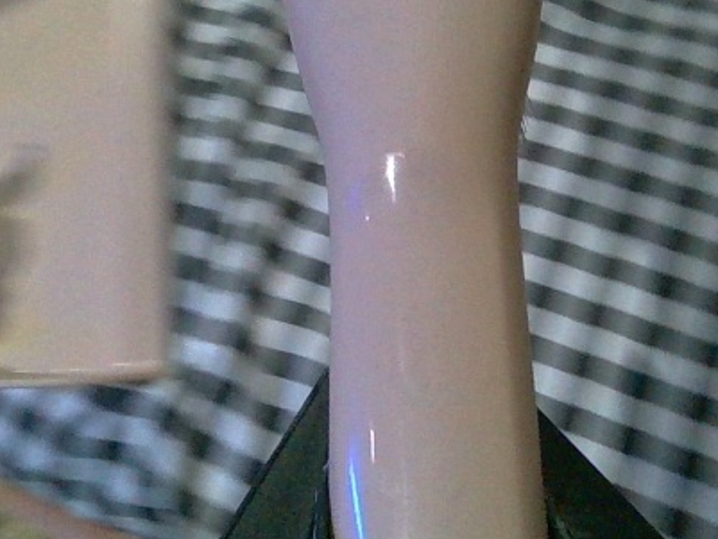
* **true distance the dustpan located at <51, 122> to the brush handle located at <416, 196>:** 0.25 metres
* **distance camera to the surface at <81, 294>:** 0.25 metres
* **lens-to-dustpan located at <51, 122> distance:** 0.29 metres
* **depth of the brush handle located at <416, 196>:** 0.08 metres
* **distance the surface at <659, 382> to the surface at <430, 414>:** 0.18 metres
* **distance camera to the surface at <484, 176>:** 0.08 metres
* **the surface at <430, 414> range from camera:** 0.07 metres
